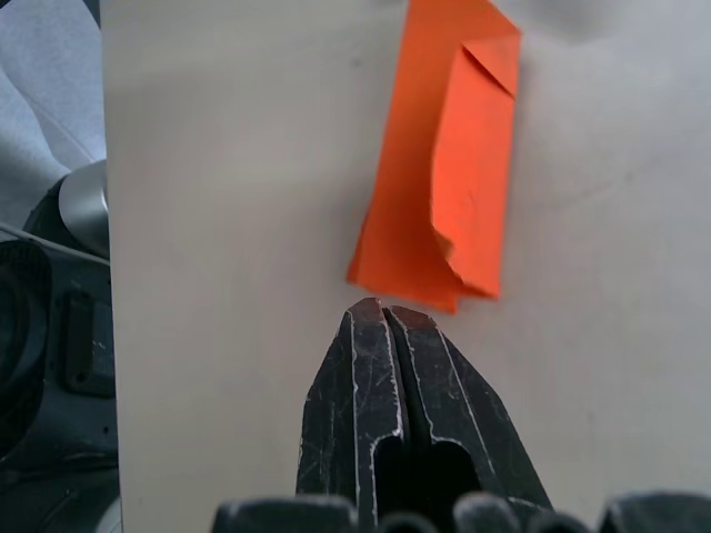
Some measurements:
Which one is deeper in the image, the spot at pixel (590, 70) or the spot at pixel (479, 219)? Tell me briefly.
It would be the spot at pixel (590, 70).
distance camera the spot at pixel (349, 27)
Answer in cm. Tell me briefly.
The camera is 19.1 centimeters from the spot at pixel (349, 27).
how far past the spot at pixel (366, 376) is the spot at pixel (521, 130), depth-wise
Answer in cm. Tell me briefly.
It's 8.9 centimeters farther away.
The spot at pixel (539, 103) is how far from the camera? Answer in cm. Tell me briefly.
Close to 15.8 centimeters.
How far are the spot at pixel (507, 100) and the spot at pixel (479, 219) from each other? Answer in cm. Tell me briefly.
Somewhere around 5.5 centimeters.
